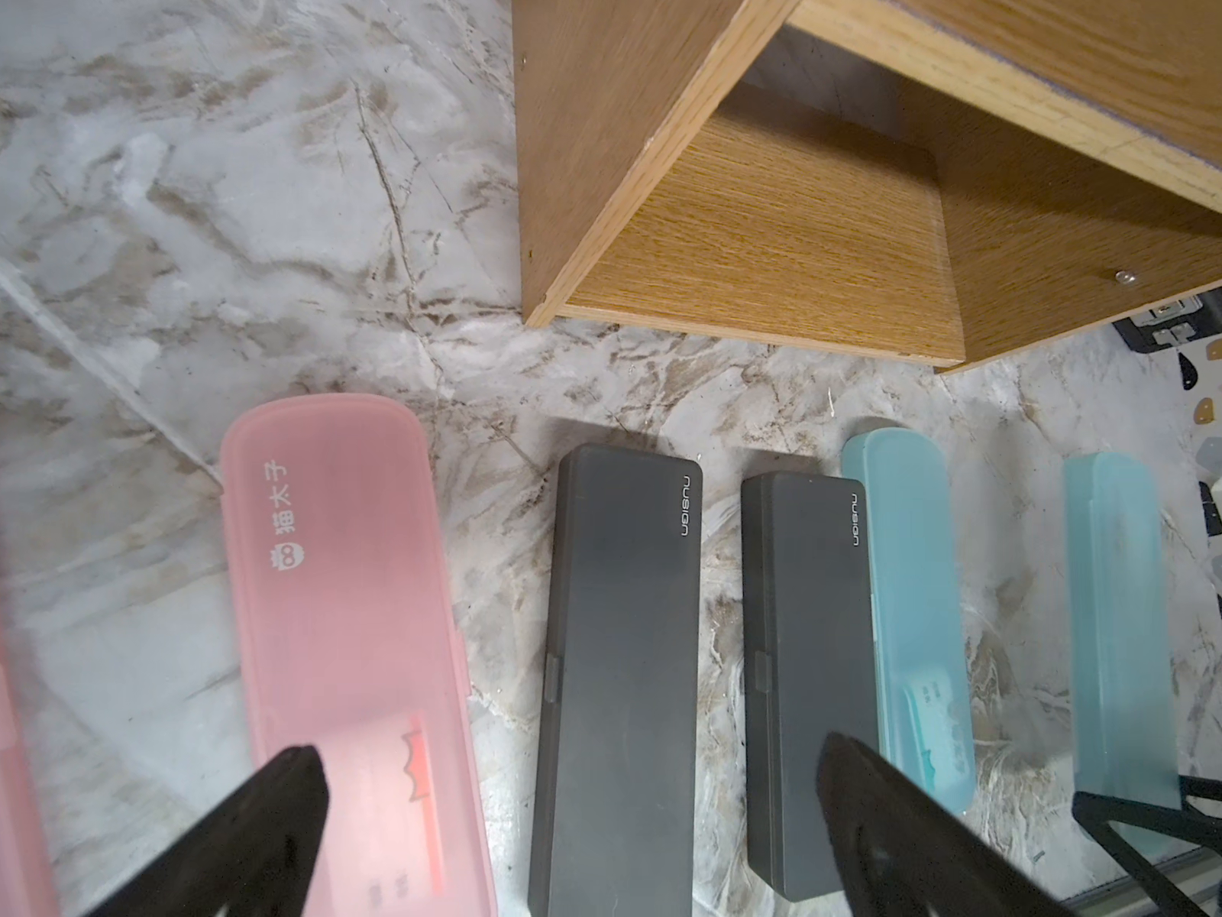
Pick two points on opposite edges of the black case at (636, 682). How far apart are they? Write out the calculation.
Real span ~ 7.1 cm
Opposite edges: (543, 680), (695, 684)
Span in pixels = sqrt((695 - 543)**2 + (684 - 680)**2) = 152 px
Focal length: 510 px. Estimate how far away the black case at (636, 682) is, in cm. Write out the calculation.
Distance = focal length * real span / span in pixels = 510 * 7.1 / 152 = 23.8 cm
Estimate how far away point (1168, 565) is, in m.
0.460
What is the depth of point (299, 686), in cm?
18.5
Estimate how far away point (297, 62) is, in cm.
23.0
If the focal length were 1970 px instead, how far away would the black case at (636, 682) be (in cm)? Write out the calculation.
Distance = focal length * real span / span in pixels = 1970 * 7.1 / 152 = 92.0 cm
